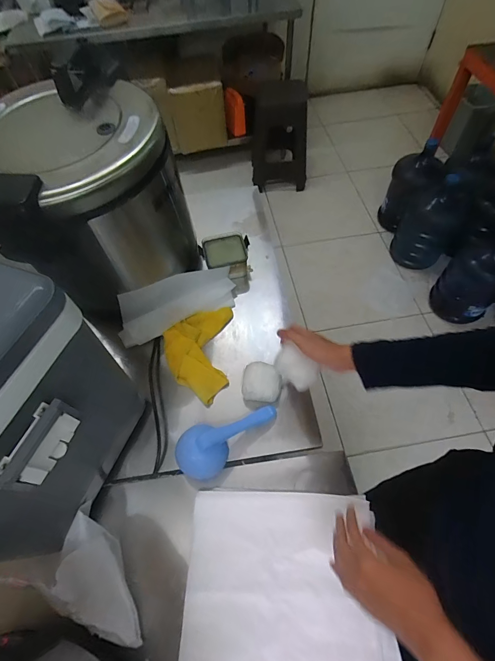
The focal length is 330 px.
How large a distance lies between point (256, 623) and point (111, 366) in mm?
467

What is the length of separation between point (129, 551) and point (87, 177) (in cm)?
64.3

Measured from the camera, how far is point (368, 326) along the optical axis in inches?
70.82

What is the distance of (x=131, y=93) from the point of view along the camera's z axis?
0.638 metres

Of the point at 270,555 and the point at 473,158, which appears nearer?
the point at 270,555

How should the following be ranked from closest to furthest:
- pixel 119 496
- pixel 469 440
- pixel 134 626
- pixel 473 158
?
1. pixel 134 626
2. pixel 119 496
3. pixel 469 440
4. pixel 473 158

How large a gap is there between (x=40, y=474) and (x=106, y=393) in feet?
0.517

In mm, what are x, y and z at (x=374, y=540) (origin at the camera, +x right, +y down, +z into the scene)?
(165, 273, 422)

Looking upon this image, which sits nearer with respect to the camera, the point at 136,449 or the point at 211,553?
the point at 211,553

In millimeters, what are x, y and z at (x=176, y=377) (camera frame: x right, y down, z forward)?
(-156, 104, 716)

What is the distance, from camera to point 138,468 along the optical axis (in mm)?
641

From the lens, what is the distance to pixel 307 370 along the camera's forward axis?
0.591 m

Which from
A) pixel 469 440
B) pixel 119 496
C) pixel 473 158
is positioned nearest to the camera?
pixel 119 496

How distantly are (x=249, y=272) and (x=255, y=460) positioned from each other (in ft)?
1.577

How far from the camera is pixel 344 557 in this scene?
421mm

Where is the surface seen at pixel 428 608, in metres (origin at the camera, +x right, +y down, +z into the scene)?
(0.191, 0.292, 0.342)

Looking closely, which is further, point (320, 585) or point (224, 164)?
point (224, 164)

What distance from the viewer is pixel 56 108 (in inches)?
25.02

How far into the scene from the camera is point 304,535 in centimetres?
55.7

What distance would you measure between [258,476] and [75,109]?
80.1 cm

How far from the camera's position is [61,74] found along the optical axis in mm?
606

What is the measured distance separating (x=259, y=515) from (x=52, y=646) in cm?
33.6

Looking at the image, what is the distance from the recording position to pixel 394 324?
5.906 feet
